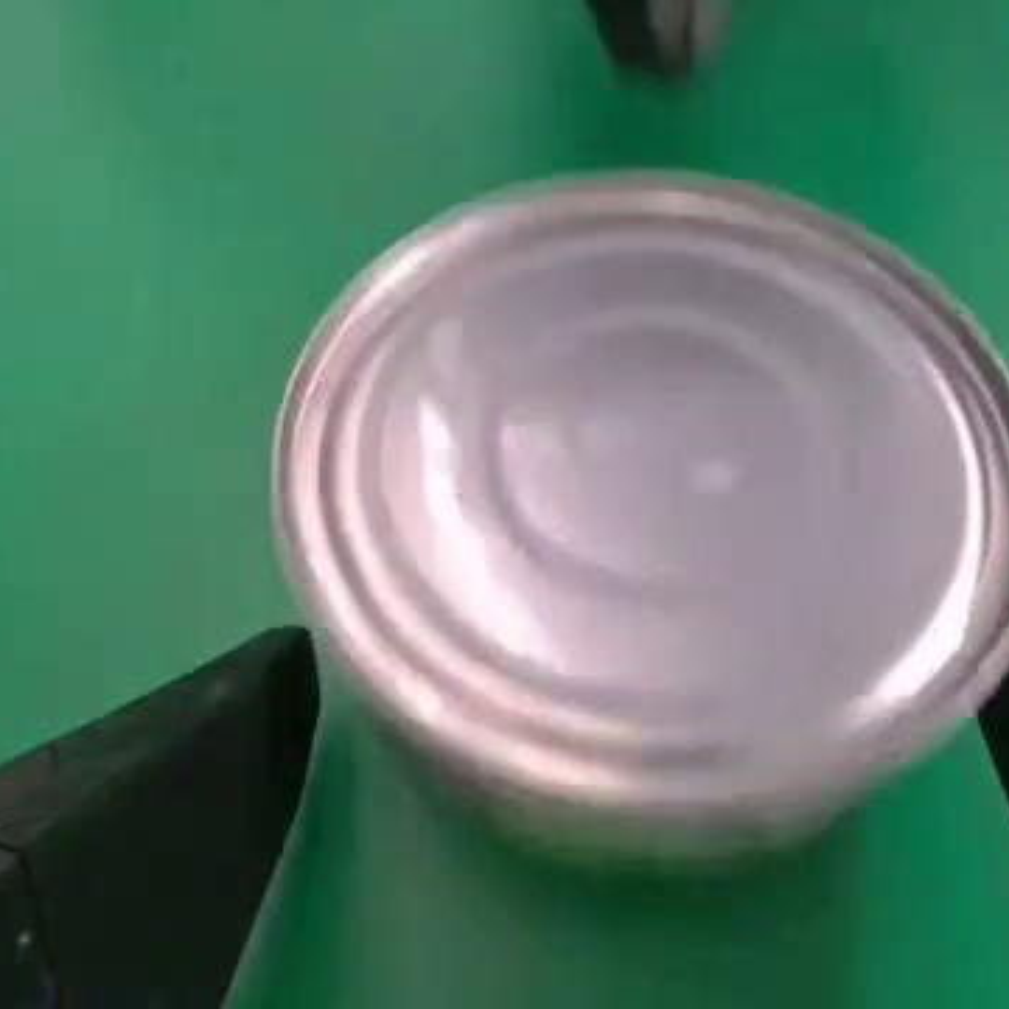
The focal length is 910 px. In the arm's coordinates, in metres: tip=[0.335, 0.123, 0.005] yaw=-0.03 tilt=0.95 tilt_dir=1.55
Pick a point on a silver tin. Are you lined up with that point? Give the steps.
Silver tin: pixel (660, 472)
Where the gripper would land if lowered vertically: (653, 663)
Gap right in the picture ≈ 0.000 m
Gap up in the picture ≈ 0.010 m
Picture right, in the arm's axes = (cos(yaw), sin(yaw)) = (cos(-0.03), sin(-0.03)) = (1.000, -0.030)
Picture up, in the arm's axes = (-sin(yaw), cos(yaw)) = (0.030, 1.000)
Move = gap right × picture right + gap up × picture up = 0.000 × (1.000, -0.030) + 0.010 × (0.030, 1.000) = (0.000, 0.010) m
Goal = tip + move = (0.335, 0.123) + (0.000, 0.010) = (0.335, 0.133) m
Length of the move = √(0.000² + 0.010²) = 0.010 m
Lined up (within 0.02 m)? 0.010 < 0.02, so yes
